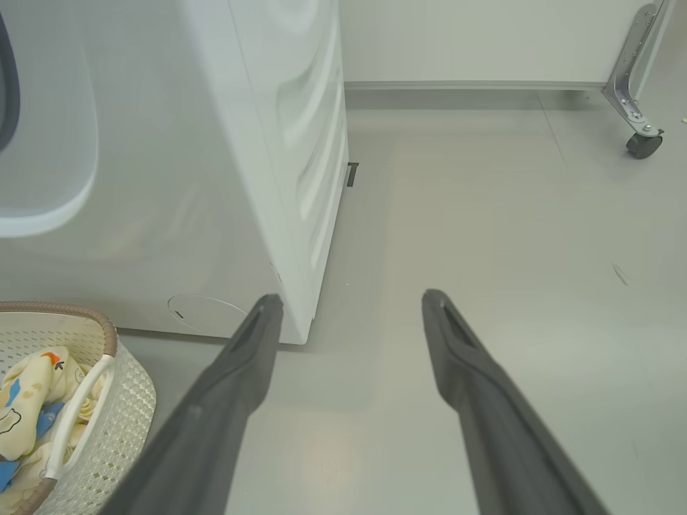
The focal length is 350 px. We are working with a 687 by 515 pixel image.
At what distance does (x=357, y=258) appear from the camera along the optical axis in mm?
580

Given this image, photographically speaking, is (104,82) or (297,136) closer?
(104,82)

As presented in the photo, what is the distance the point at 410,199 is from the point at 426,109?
33.6cm

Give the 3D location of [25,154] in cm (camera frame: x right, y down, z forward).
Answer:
(-25.7, -8.3, 28.7)

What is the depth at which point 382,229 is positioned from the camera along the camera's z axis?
2.024 ft

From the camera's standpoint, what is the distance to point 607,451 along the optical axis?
0.375 m

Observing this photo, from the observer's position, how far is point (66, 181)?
0.982 feet

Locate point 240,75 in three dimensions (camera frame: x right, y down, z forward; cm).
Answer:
(-6.6, -11.7, 23.0)

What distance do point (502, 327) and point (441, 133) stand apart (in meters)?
0.484

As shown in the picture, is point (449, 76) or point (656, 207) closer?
point (656, 207)

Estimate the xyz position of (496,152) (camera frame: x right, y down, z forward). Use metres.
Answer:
(0.318, -0.217, 0.730)

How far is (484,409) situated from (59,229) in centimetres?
39.0

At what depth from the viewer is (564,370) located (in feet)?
1.432

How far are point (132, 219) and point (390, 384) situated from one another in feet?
1.101

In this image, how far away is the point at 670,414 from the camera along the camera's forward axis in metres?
0.391

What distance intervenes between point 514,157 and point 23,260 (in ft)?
2.610

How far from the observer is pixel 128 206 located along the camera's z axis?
28.8 centimetres

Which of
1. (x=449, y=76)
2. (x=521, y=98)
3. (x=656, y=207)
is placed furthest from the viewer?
(x=521, y=98)

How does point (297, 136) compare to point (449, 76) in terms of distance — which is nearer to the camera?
point (297, 136)

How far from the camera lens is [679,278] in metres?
0.504

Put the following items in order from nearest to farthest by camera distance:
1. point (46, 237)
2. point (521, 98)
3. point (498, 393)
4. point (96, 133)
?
point (498, 393)
point (96, 133)
point (46, 237)
point (521, 98)

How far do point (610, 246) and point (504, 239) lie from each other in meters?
0.164

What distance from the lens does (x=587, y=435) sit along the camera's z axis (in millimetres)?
387
